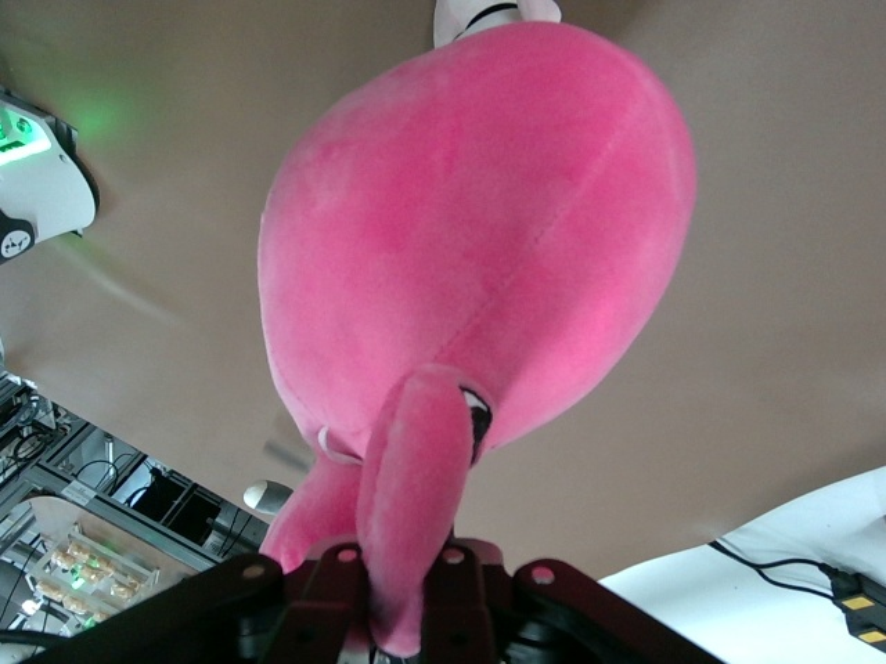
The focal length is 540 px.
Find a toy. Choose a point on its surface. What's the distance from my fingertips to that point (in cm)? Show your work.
Where the fingertips would meet: at (413, 540), depth ≈ 16.4 cm
Toy: at (472, 251), depth ≈ 14.1 cm
Ahead = object depth - fingertip depth = 14.1 - 16.4 = -2.3 cm
Right of the fingertips ≈ 1.7 cm
Down from the fingertips ≈ -8.5 cm
Straight-line distance = sqrt(ahead^2 + right^2 + down^2) = sqrt((-2.3)^2 + 1.7^2 + (-8.5)^2) = 9.0 cm
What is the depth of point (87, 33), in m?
0.51
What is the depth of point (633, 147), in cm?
15.9
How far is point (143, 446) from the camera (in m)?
1.16
